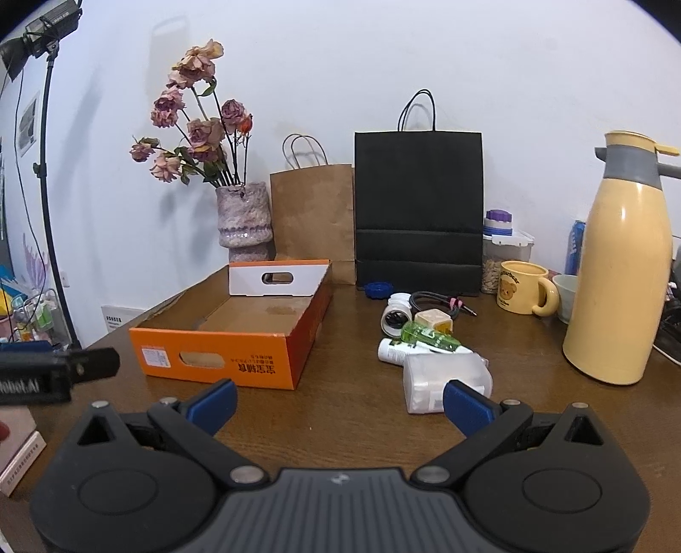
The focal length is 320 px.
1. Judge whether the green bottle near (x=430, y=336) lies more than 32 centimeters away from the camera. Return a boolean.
True
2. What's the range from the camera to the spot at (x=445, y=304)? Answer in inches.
22.7 inches
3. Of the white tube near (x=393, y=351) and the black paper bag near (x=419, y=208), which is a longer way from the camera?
The black paper bag
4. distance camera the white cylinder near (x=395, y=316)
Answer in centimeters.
47.5 centimeters
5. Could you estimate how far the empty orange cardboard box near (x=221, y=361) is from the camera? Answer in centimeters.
35.2 centimeters
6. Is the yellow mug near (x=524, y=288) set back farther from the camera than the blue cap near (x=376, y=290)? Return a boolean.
False
